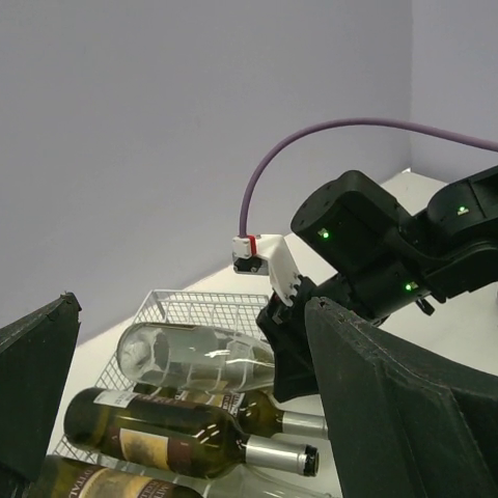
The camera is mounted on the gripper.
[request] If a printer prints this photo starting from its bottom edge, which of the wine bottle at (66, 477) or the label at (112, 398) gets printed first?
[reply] the wine bottle
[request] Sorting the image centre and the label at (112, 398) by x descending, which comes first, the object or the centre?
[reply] the centre
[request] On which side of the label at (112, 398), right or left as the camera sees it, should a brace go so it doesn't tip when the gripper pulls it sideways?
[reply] right
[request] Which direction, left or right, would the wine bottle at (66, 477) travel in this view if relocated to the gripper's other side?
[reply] right
